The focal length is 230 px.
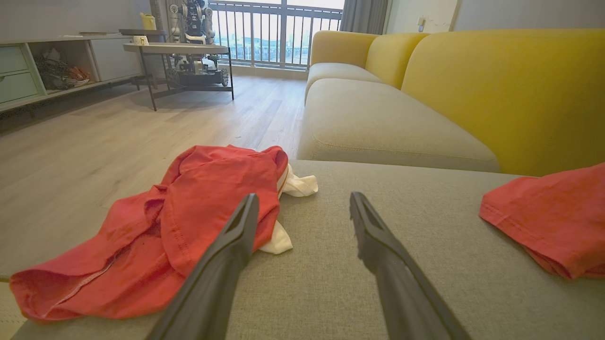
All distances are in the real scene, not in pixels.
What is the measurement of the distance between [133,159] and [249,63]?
8.418ft

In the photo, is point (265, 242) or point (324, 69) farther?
point (324, 69)

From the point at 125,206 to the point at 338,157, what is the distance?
0.471 metres

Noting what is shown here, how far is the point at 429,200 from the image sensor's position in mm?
330

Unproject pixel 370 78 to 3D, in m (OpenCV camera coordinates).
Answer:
(0.463, -0.558, 1.538)

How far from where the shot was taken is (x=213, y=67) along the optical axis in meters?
2.428

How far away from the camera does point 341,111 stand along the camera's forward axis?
79.1cm

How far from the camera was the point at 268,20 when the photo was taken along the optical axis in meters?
3.027

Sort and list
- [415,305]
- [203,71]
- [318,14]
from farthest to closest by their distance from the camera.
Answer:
[318,14]
[203,71]
[415,305]

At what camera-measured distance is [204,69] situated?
2407 mm

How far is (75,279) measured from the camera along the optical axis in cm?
21.2

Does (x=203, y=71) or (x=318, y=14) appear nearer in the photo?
(x=203, y=71)

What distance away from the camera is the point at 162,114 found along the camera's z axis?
164.1 cm

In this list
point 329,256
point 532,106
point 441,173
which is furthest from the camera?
point 532,106

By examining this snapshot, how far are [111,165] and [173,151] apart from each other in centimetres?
26.7

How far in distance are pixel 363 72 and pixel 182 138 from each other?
4.482 ft

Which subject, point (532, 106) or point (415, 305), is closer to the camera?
point (415, 305)

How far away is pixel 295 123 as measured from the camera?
1634 millimetres

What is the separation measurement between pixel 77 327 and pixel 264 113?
1.692 m

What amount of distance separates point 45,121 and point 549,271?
2327mm

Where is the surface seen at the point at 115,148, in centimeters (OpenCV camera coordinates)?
(-96.4, -6.7, 118.8)

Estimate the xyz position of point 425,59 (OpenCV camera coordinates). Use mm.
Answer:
(624, -514, 1143)

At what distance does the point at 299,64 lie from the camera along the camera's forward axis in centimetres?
324.8
